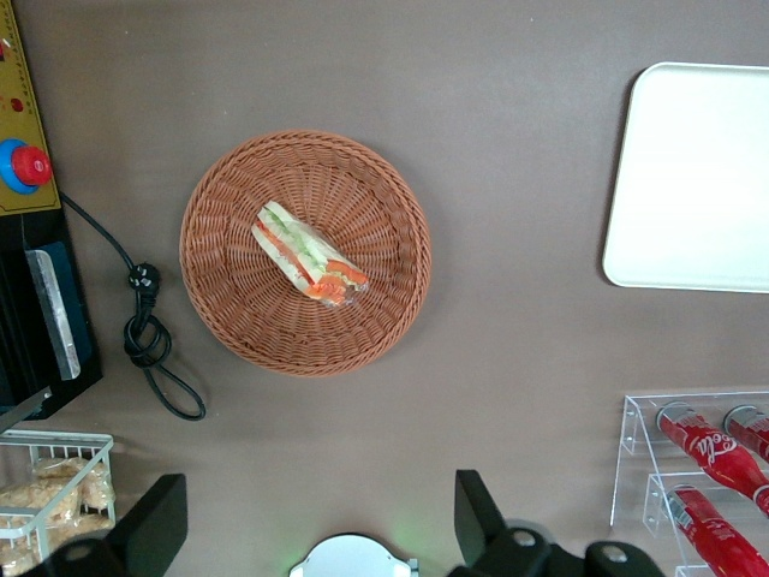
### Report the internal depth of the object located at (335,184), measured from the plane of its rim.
5 centimeters

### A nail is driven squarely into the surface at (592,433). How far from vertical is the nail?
0 degrees

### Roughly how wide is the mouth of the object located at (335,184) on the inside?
27 centimeters

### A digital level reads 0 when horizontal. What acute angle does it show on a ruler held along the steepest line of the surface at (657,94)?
0 degrees

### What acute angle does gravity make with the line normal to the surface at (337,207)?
2 degrees

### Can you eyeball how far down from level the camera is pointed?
77 degrees

